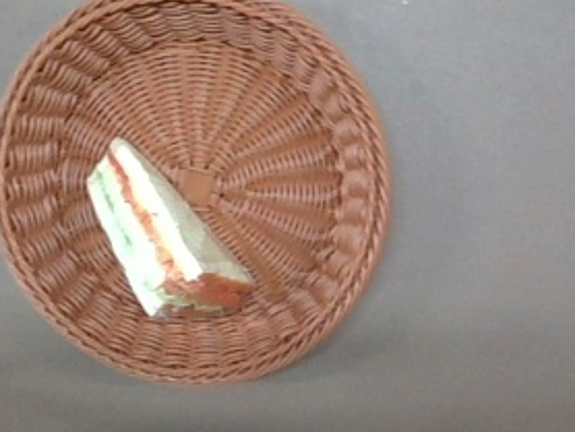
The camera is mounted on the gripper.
width (the sandwich): 6.3 cm.
Distance (the sandwich at (x=162, y=232), the basket at (x=305, y=94)): 15.5 cm.
range to the sandwich: 55.5 cm.
